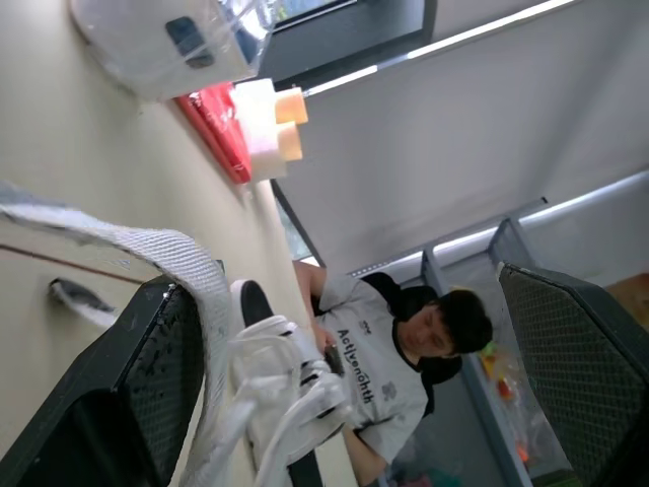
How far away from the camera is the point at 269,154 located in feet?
1.959

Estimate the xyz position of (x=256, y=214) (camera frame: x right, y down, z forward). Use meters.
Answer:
(-0.105, -0.045, 0.611)

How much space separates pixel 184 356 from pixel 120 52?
274 mm

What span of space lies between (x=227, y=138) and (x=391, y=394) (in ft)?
3.124

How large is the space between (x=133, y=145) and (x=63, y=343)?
172 millimetres

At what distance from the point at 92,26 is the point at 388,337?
1134mm

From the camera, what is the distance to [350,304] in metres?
1.262

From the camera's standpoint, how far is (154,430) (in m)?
0.066

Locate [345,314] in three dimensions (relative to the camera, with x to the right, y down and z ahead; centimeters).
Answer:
(6.3, 21.6, 123.5)

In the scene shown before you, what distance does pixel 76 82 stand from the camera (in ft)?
0.812

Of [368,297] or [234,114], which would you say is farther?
[368,297]

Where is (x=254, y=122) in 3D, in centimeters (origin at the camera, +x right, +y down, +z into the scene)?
(-10.1, -17.4, 57.0)

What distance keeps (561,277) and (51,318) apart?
0.184m

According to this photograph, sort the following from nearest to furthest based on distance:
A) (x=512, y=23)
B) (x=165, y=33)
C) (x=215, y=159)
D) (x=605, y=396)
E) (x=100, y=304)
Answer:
(x=605, y=396), (x=100, y=304), (x=165, y=33), (x=215, y=159), (x=512, y=23)

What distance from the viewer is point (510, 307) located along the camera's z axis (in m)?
0.101

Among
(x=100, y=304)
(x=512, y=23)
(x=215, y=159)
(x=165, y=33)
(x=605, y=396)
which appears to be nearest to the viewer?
(x=605, y=396)

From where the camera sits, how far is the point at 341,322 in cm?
121.2

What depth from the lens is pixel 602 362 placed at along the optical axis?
0.065 meters

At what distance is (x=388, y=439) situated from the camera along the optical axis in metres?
1.142

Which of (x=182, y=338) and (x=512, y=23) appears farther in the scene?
(x=512, y=23)

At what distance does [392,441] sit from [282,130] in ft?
3.131

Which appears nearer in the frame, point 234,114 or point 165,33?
point 165,33

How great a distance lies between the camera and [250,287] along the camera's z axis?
14.64 inches
